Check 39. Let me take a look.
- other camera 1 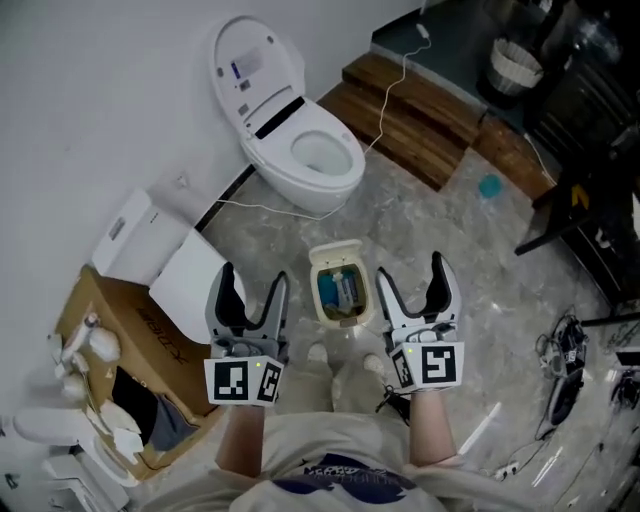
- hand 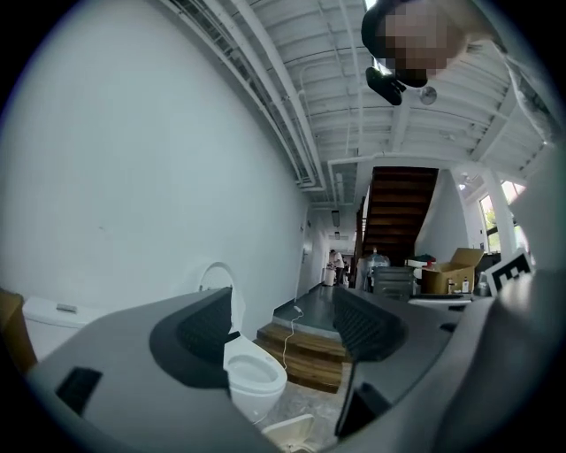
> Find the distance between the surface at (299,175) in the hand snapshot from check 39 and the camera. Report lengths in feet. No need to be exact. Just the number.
7
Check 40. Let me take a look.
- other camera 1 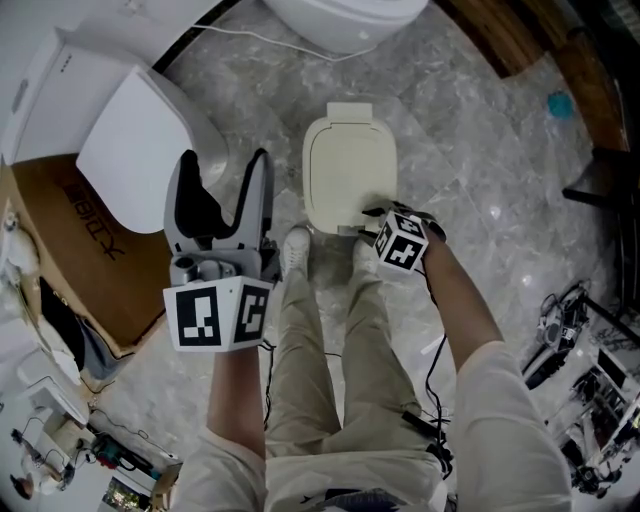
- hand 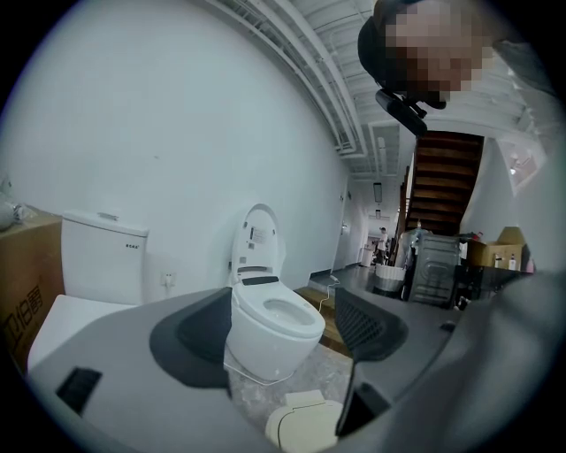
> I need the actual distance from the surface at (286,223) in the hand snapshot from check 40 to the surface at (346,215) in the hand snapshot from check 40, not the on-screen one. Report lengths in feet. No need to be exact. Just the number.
7
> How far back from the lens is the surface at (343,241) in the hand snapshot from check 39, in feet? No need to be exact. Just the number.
14
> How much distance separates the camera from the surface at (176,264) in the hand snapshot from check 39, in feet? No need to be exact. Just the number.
2
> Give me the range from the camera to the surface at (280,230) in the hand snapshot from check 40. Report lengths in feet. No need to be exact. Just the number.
3
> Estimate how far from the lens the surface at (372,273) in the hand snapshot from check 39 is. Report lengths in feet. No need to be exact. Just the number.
5
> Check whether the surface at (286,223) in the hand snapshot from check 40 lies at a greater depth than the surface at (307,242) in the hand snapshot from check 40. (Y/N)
N
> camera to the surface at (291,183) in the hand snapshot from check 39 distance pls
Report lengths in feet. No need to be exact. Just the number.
7
